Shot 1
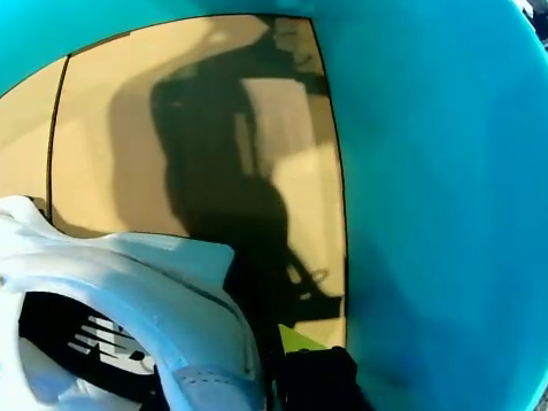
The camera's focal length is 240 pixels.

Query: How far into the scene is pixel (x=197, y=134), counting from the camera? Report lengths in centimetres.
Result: Approximately 14.1 cm.
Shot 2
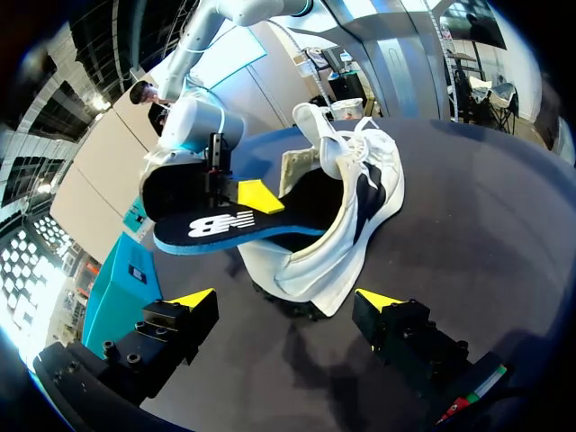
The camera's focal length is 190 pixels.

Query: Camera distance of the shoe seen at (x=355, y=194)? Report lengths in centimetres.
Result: I'd say 15.6 cm.
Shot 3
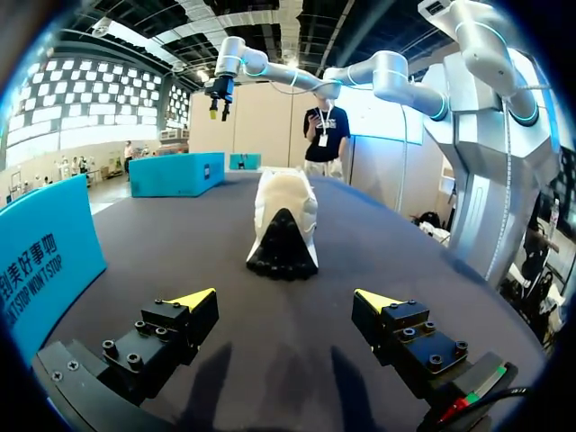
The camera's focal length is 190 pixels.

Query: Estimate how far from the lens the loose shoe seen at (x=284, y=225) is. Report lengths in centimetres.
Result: The loose shoe seen at (x=284, y=225) sits about 20.3 cm away.
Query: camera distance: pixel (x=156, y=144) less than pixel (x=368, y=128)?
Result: No
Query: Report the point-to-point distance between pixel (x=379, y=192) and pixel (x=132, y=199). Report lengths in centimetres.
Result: Around 259.6 cm, point to point.
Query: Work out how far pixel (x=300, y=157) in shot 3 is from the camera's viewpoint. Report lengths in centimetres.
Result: Roughly 234.7 cm from the viewpoint.
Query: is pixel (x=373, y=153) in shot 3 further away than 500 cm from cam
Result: No
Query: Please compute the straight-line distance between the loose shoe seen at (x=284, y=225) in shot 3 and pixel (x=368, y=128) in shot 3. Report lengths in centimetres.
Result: Somewhere around 203.2 cm.
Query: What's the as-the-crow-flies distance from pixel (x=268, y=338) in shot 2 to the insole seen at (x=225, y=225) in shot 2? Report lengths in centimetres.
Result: About 15.5 cm.
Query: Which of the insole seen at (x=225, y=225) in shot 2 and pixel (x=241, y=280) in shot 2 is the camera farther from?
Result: Pixel (x=241, y=280) in shot 2 lies farther out.
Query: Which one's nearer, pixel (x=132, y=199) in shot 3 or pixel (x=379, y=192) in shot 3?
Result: Closer: pixel (x=132, y=199) in shot 3
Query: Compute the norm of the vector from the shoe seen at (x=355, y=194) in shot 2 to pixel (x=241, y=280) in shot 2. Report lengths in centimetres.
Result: They're about 20.9 cm apart.
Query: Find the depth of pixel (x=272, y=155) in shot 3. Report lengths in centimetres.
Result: It's about 238.9 cm away.
